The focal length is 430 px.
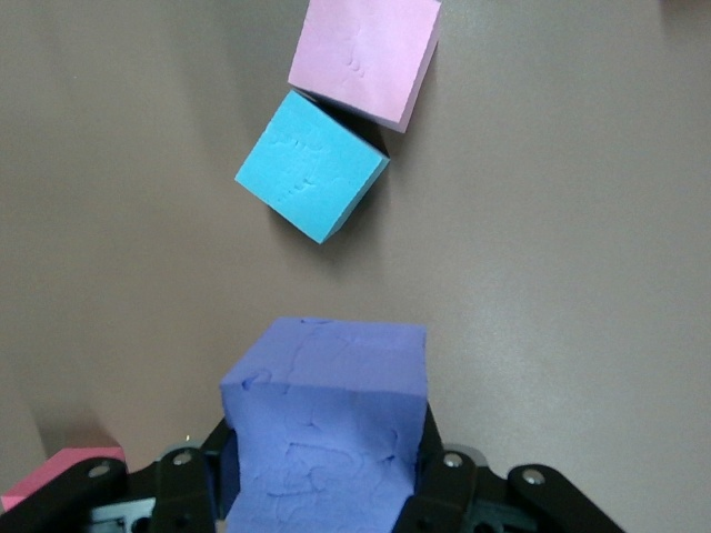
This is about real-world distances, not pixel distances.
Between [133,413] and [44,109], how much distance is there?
0.804ft

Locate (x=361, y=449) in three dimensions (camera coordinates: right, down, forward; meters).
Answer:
(0.001, 0.051, 0.123)

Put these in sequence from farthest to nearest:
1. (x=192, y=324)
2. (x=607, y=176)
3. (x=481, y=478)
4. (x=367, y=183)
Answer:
(x=192, y=324), (x=607, y=176), (x=367, y=183), (x=481, y=478)

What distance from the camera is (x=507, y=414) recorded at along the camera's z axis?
1.027 feet

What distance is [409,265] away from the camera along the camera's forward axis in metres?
0.298

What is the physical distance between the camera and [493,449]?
321mm

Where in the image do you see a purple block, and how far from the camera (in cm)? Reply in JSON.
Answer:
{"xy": [328, 426], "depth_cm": 12.3}

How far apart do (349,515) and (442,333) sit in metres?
0.191

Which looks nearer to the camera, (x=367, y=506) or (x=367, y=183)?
(x=367, y=506)

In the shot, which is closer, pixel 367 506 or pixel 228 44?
pixel 367 506

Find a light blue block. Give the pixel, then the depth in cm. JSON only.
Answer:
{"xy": [313, 167], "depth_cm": 23.2}

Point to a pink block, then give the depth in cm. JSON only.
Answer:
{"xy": [366, 53], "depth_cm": 21.4}

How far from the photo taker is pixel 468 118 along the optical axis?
27.1cm

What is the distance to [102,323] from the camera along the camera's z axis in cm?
34.3

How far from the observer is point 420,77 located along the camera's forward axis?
0.235 meters

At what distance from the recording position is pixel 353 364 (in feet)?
0.437

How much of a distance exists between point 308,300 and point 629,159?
8.99 inches

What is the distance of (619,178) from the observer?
0.874 feet

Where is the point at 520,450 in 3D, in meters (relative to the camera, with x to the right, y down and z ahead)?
(0.120, 0.133, 0.318)

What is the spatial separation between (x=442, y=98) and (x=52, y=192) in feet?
0.961
